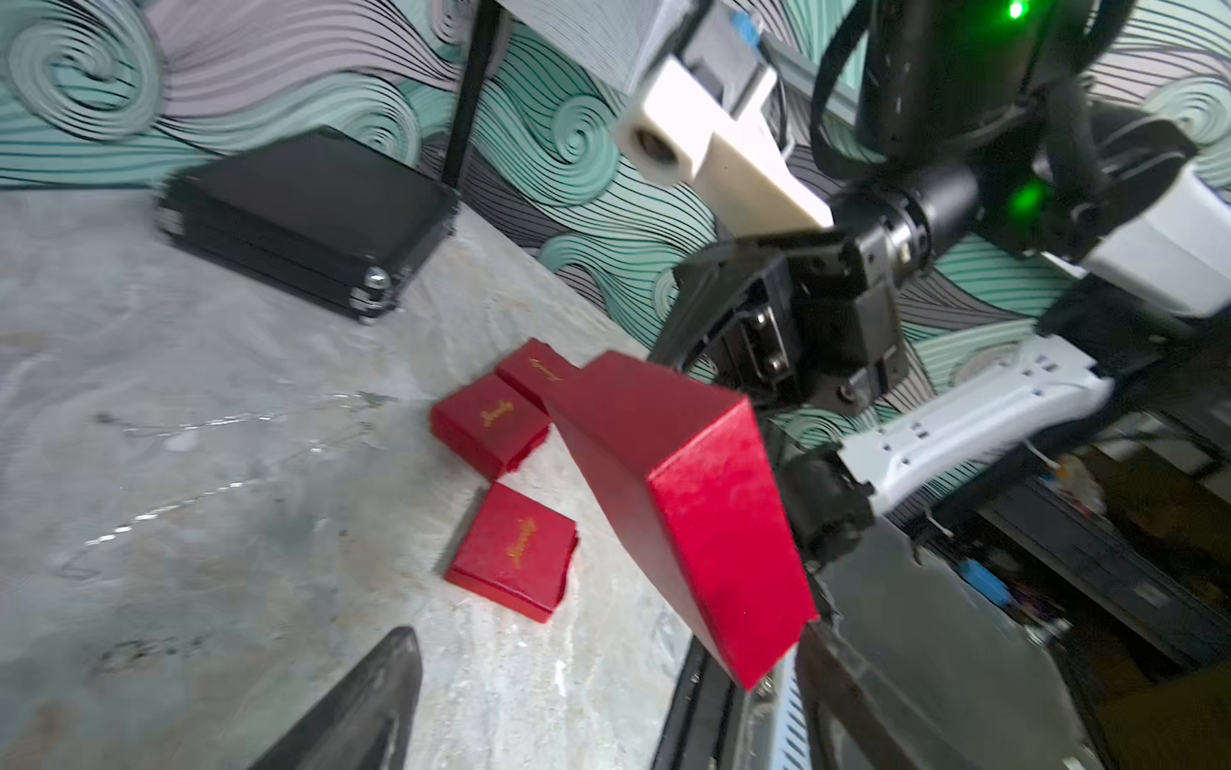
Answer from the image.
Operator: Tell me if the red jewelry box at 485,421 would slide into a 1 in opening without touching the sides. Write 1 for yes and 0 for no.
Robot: 0
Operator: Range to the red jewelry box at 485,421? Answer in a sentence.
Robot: From the viewpoint of this photo, the red jewelry box at 485,421 is 15.8 in away.
